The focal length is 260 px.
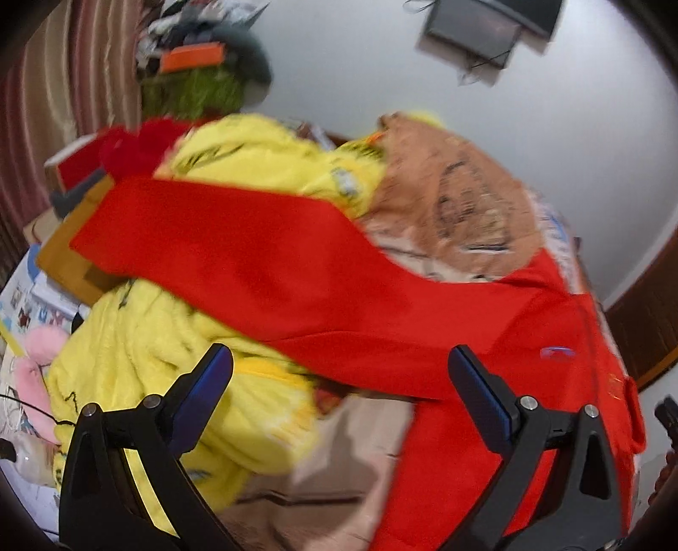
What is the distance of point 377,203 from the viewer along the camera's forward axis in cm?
43.0

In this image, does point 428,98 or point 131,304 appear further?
point 428,98

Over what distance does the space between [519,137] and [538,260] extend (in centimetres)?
100.7

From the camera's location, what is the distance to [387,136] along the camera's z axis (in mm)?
455

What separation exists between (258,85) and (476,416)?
5.013ft

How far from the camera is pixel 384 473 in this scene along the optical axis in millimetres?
199

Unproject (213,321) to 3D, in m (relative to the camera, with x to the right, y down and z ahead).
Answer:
(-0.109, 0.041, 0.205)

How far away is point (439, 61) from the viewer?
2.682 feet

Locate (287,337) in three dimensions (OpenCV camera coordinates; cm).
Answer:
(-4.4, 5.3, 21.4)

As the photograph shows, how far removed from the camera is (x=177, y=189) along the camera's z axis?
8.00 inches

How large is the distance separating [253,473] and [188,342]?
0.441ft

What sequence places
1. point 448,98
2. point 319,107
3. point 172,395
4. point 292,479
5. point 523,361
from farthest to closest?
point 319,107 > point 448,98 > point 523,361 > point 292,479 > point 172,395

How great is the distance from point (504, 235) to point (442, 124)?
858 millimetres

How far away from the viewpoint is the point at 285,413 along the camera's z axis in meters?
0.187

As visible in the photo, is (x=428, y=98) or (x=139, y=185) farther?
(x=428, y=98)

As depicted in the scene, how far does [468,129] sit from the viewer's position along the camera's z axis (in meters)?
1.022

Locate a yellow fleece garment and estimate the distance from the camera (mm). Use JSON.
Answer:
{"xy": [169, 360], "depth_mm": 172}

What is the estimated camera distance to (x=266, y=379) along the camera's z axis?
0.663 ft
